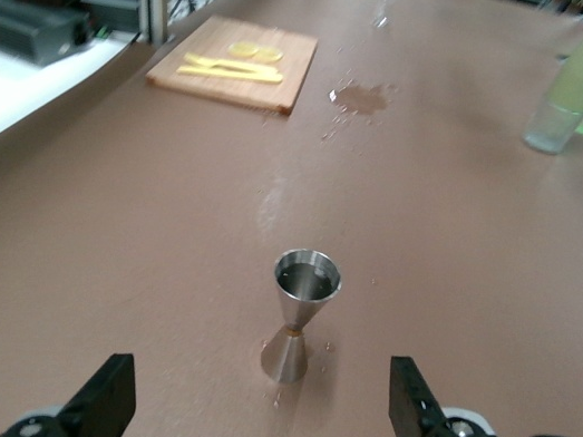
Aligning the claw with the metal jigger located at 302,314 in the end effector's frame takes 2cm right and 3cm down.
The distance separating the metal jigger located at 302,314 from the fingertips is 14cm.
